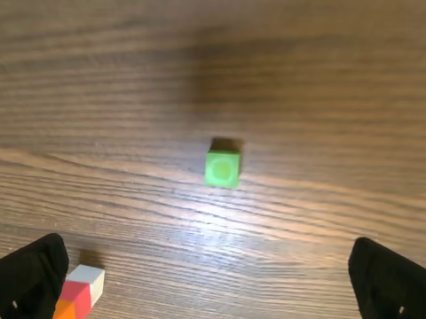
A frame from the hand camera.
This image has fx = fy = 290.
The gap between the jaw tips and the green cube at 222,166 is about 12.4 centimetres.
